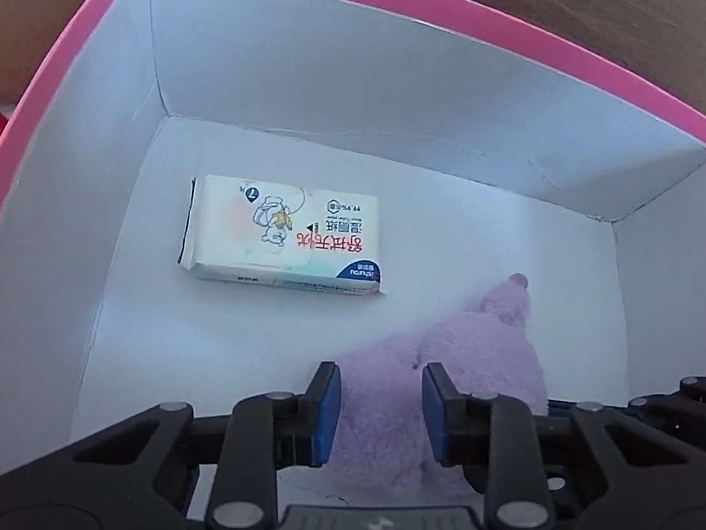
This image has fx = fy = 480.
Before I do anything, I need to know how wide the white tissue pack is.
4.3 centimeters
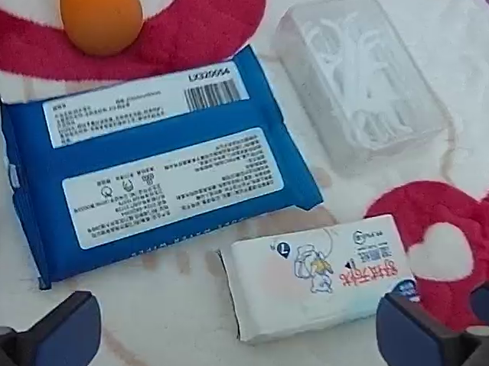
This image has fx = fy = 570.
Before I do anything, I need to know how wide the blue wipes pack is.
7.3 centimeters
